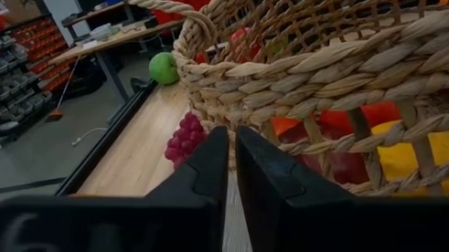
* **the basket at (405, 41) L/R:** right
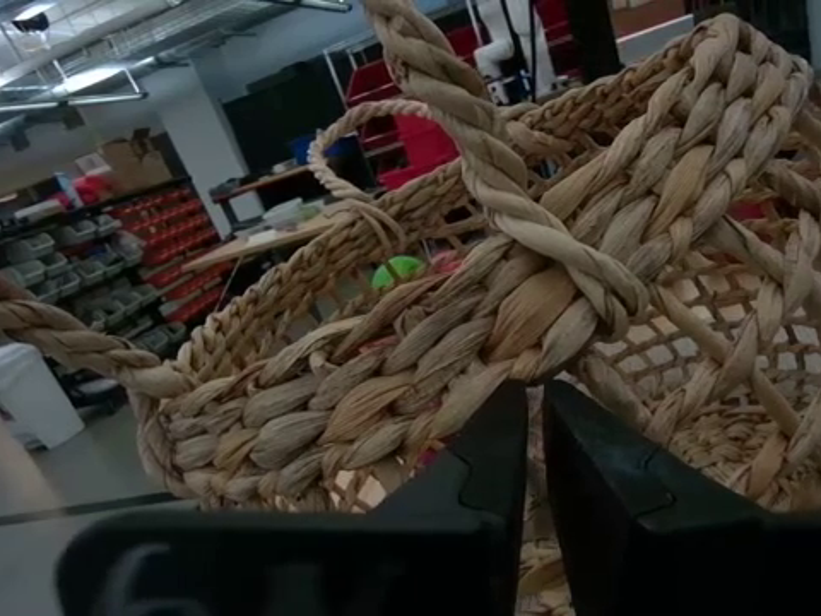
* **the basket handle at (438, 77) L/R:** left
